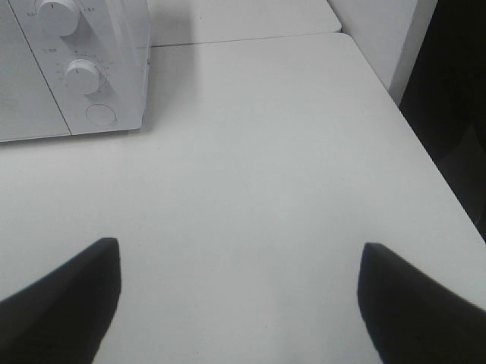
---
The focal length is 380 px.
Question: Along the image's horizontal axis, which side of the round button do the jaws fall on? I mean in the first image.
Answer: right

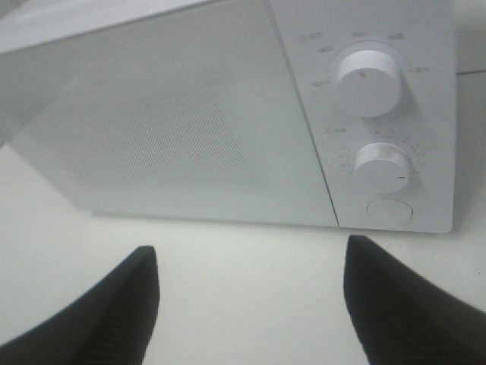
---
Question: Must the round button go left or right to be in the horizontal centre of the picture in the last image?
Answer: left

